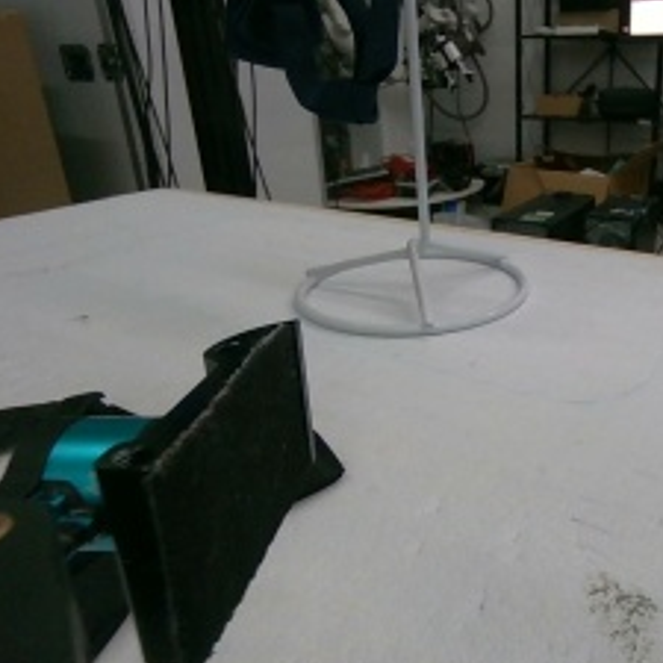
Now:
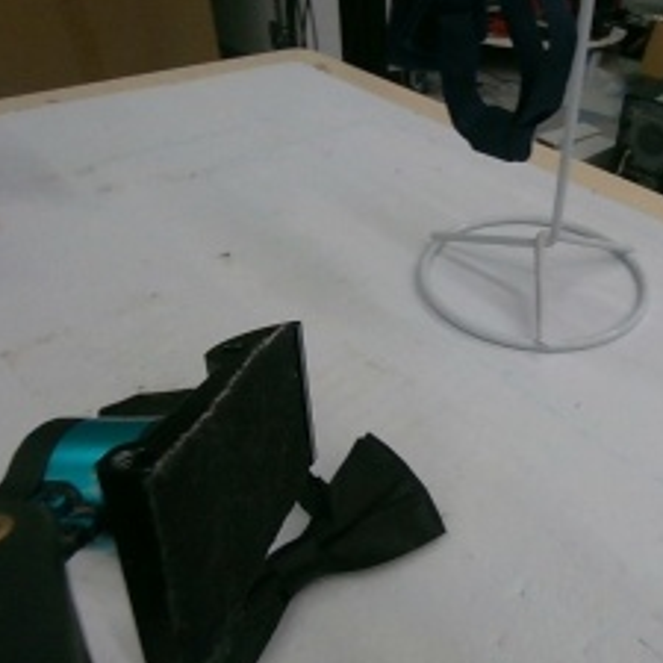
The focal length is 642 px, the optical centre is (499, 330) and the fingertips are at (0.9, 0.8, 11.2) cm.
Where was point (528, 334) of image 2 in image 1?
[414, 325]
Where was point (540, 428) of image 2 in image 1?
[437, 386]
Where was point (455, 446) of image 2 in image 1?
[349, 412]
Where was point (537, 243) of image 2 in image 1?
[410, 253]
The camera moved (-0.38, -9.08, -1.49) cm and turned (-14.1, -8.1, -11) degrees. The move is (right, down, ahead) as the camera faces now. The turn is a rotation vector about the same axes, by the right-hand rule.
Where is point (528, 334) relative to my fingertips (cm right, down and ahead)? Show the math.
In image 1: (414, 325)
Lens distortion: small
With the camera's turn undone = (414, 325) rotated by (14.1, 8.1, 11) degrees = (522, 157)
Disparity in y = 157 − 334 = -177 px
Pixels from centre = 157 − 330 = -173 px
Depth = (focal length × move down − pixels from centre × move ahead) / disparity = (642 × (-9.08) − (-173) × (-1.49)) / (-177) = (-5829.36 − 257.77) / (-177) = -6087.13 / (-177) = 34.4 cm
Right of the camera = (x − centre x) × depth / focal length = (528 − 499) × 34.4 / 642 = 1.6 cm
Down from the camera = (y − centre y) × depth / focal length = (334 − 330) × 34.4 / 642 = 0.2 cm
From the fingertips = (right, down, depth) − fingertips = (1.6, 0.2, 34.4) − (0.9, 0.8, 11.2) = (0.7, -0.6, 23.2) cm
If I closed now, would that point be between the fingertips? no
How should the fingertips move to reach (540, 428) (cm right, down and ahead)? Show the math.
In image 1: (437, 386)
Lens distortion: small
With the camera's turn undone = (437, 386) rotated by (14.1, 8.1, 11) degrees = (533, 224)
Disparity in y = 224 − 428 = -204 px
Pixels from centre = 224 − 330 = -106 px
Depth = (focal length × move down − pixels from centre × move ahead) / disparity = (642 × (-9.08) − (-106) × (-1.49)) / (-204) = (-5829.36 − 157.94) / (-204) = -5987.3 / (-204) = 29.3 cm
Right of the camera = (x − centre x) × depth / focal length = (540 − 499) × 29.3 / 642 = 1.9 cm
Down from the camera = (y − centre y) × depth / focal length = (428 − 330) × 29.3 / 642 = 4.5 cm
From the fingertips = (right, down, depth) − fingertips = (1.9, 4.5, 29.3) − (0.9, 0.8, 11.2) = (1.0, 3.7, 18.1) cm
If I closed now, would that point be between the fingertips? no
